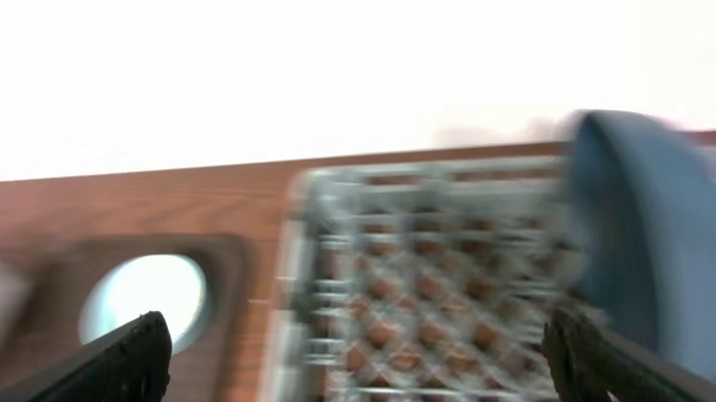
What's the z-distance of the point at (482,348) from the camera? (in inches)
15.3 in.
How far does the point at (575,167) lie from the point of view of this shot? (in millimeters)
The depth is 343 mm.
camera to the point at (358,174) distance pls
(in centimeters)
It's 43.3 cm away.
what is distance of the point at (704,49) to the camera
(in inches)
Its depth is about 16.8 in.
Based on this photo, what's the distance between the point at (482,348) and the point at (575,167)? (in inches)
Roughly 7.8 in in a straight line.
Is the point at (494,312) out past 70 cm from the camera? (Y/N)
N
